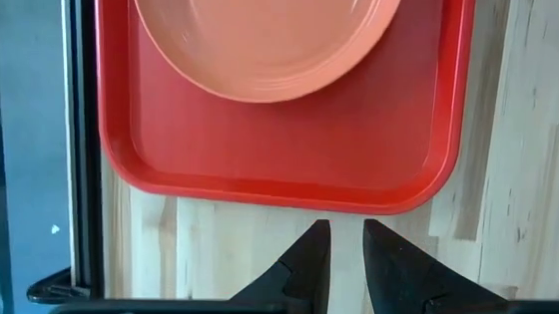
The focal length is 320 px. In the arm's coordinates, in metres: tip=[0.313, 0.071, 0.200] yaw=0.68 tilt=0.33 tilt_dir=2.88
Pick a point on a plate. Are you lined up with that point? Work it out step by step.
Plate: at (262, 48)
Where the gripper would land: (375, 181)
Error right in the image ~ -0.107 m
Error up in the image ~ 0.128 m
Image right, in the arm's axes = (cos(yaw), sin(yaw)) = (cos(0.68), sin(0.68)) = (0.778, 0.629)
Image up, in the arm's axes = (-sin(yaw), cos(yaw)) = (-0.629, 0.778)
Move = error right * image right + error up * image up = -0.107 * (0.778, 0.629) + 0.128 * (-0.629, 0.778) = (-0.164, 0.032) m
New position = tip + move = (0.313, 0.071) + (-0.164, 0.032) = (0.149, 0.103) m
Distance to move = sqrt((-0.164)**2 + 0.032**2) = 0.167 m
Lined up (within 0.02 m)? 0.167 >= 0.02, so no
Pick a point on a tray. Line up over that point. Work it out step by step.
Tray: at (348, 150)
Where the gripper would land: (375, 181)
Error right in the image ~ -0.025 m
Error up in the image ~ 0.031 m
Image right, in the arm's axes = (cos(yaw), sin(yaw)) = (cos(0.68), sin(0.68)) = (0.778, 0.629)
Image up, in the arm's axes = (-sin(yaw), cos(yaw)) = (-0.629, 0.778)
Move = error right * image right + error up * image up = -0.025 * (0.778, 0.629) + 0.031 * (-0.629, 0.778) = (-0.039, 0.008) m
New position = tip + move = (0.313, 0.071) + (-0.039, 0.008) = (0.274, 0.079) m
Distance to move = sqrt((-0.039)**2 + 0.008**2) = 0.040 m
Lined up before moving (within 0.02 m)? 0.040 >= 0.02, so no
